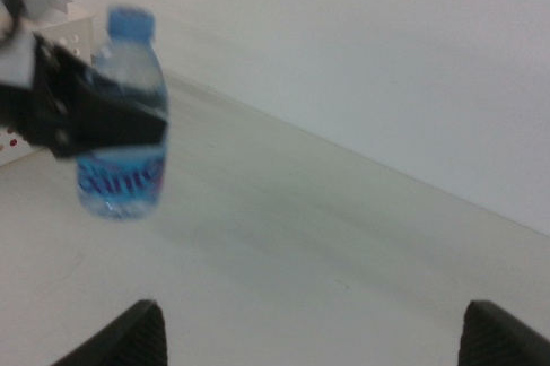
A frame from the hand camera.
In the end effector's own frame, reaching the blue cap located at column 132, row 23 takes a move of 11 centimeters to the left, 6 centimeters up and 25 centimeters forward.
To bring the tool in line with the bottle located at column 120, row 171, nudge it left.
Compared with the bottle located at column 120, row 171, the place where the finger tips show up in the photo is lower.
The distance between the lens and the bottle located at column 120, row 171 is 36 centimeters.
